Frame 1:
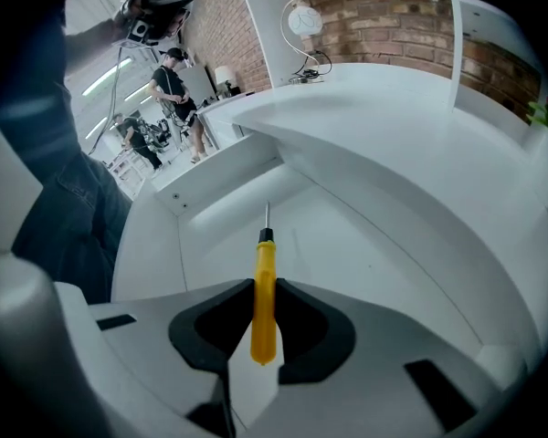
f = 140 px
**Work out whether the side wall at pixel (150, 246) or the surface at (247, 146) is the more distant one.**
The surface at (247, 146)

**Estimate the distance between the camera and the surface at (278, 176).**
29.1 centimeters

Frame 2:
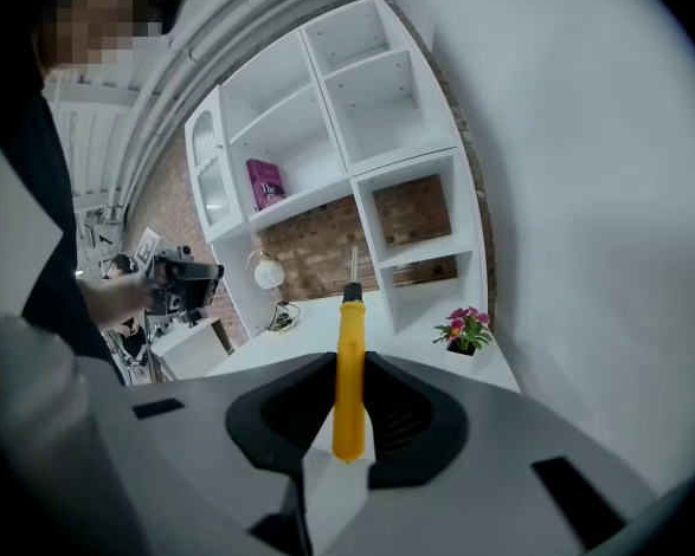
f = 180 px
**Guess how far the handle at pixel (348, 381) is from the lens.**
10.5 centimeters

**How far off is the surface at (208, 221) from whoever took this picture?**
65.5 centimeters

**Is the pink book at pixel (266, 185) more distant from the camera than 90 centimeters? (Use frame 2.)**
No

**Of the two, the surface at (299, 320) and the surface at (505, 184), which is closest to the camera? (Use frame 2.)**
The surface at (505, 184)

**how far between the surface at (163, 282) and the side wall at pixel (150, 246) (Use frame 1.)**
5.7 centimeters

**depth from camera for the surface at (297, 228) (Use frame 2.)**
89.7 centimeters

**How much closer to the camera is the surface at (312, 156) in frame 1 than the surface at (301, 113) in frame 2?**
27.3 centimeters

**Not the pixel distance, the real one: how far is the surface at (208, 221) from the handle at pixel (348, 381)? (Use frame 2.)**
88.7 centimeters

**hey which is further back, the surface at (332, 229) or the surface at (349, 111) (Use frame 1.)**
The surface at (332, 229)

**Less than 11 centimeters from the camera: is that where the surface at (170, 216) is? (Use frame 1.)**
No

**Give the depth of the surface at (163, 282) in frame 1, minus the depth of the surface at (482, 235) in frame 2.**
-22.9 centimeters

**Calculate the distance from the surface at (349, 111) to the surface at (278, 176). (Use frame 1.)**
19.0 centimeters

